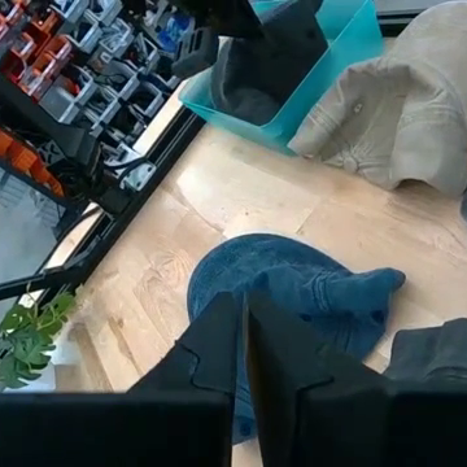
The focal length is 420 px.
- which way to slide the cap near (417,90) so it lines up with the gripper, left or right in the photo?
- left
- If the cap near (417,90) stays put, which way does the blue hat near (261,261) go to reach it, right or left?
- right
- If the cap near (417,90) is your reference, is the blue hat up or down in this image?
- down
